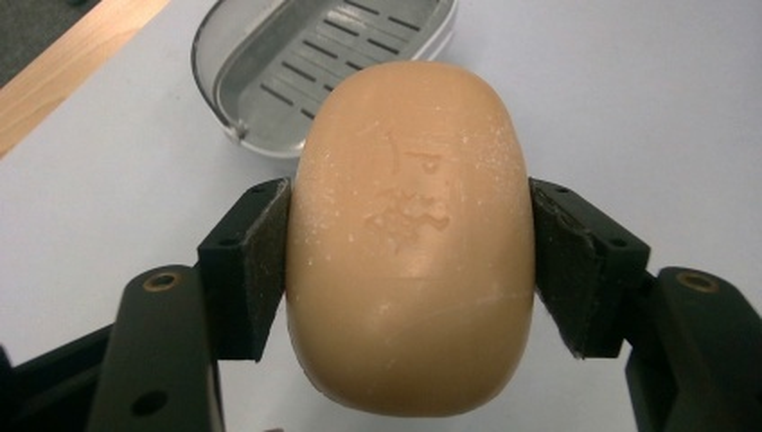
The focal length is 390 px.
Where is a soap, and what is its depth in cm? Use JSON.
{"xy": [410, 243], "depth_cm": 7.9}
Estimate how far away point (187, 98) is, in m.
0.230
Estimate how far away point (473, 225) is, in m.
0.082
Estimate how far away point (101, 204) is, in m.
0.213
